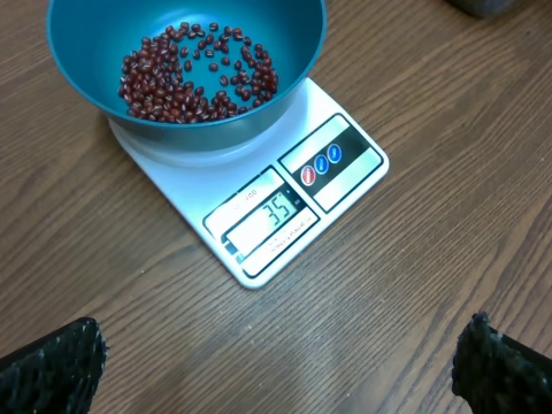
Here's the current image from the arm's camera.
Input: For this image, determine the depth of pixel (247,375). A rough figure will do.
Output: I'd estimate 25 cm.
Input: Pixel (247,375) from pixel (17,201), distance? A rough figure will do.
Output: Roughly 22 cm.
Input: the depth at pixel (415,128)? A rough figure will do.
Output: I'd say 32 cm.
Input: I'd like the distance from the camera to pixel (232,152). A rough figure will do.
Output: Roughly 26 cm from the viewpoint.
